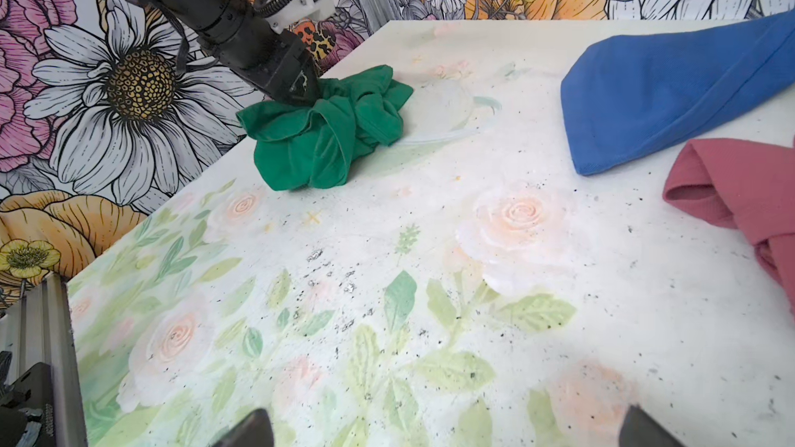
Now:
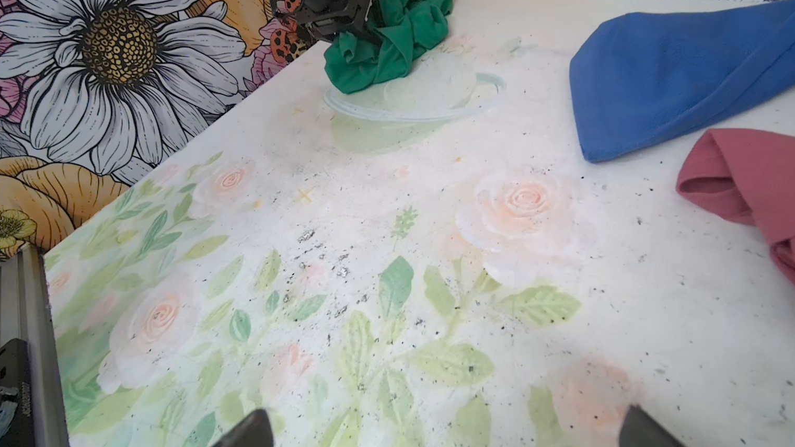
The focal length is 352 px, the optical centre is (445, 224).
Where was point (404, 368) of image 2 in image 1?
[409, 377]
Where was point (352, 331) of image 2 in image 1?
[358, 343]
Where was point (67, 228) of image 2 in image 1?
[89, 256]
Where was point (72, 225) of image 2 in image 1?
[93, 253]
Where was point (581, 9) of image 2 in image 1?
[570, 33]
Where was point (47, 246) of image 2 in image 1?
[70, 274]
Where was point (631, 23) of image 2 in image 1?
[616, 45]
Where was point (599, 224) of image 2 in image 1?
[592, 233]
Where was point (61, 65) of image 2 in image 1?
[88, 105]
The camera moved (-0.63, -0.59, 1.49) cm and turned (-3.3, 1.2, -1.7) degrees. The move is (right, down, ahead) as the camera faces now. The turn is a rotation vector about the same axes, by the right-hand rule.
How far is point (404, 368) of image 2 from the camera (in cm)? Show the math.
Same point in image 1: (409, 377)
Lens distortion: small, but non-square pixels can throw off triangulation
Estimated depth ≈ 24.6 cm
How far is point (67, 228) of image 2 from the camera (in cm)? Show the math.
Same point in image 1: (89, 256)
Lens distortion: small
Without the rotation = (89, 256) rotated by (3.3, -1.2, 1.7) degrees = (74, 225)
Shift in x = 74 − 67 = 7 px, too small to triangulate
Estimated depth ≈ 54.0 cm
